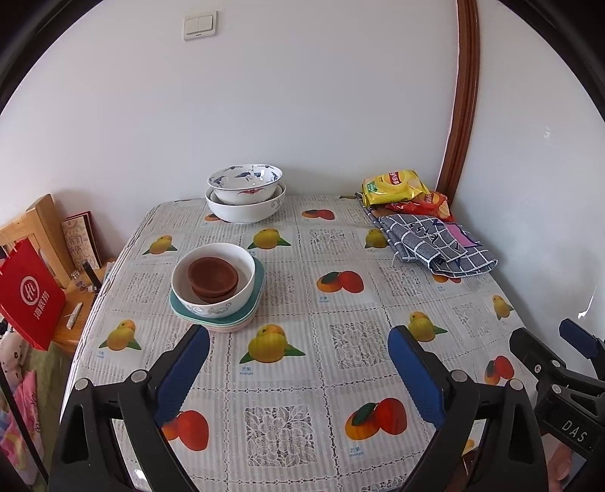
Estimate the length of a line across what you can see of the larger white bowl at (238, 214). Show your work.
Actual size ≈ 16.7 cm
Edges: (209, 207), (283, 201)
Size in the image = √((283 - 209)² + (207 - 201)²) = 74 px
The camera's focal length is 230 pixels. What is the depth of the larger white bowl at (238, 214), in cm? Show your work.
Distance from the camera = focal length × actual size / size in the image = 230 × 16.7 / 74 = 51.9 cm
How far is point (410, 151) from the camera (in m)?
0.64
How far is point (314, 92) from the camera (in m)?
0.50
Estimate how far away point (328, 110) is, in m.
0.54
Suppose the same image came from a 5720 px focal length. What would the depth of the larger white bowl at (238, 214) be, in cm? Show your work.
Distance from the camera = focal length × actual size / size in the image = 5720 × 16.7 / 74 = 1290.9 cm
